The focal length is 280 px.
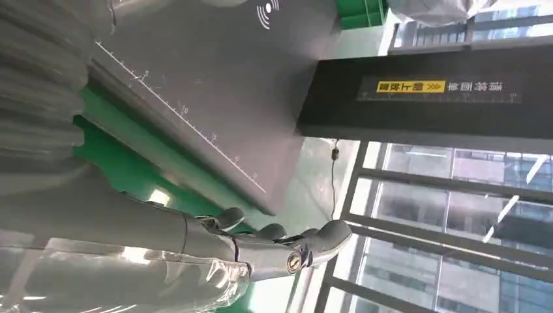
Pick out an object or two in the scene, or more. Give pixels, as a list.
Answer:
- parcel (130,287)

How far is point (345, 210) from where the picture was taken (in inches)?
99.48

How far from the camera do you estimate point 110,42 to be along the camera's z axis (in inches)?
8.00

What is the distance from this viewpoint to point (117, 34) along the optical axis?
206 mm
